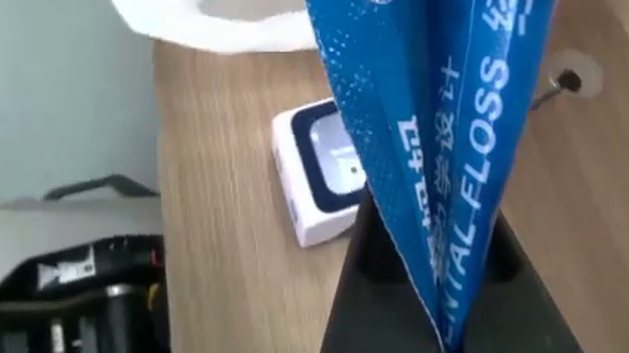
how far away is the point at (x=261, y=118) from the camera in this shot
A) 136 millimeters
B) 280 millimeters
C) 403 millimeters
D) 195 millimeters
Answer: C
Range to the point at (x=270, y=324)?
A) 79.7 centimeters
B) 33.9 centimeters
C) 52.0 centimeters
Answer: B
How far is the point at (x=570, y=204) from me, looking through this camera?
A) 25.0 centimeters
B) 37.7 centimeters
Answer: B
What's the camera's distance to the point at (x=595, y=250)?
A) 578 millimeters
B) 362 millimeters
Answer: B
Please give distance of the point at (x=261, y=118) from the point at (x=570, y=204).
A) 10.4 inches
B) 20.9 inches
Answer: A
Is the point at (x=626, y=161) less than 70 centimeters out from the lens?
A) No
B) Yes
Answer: B
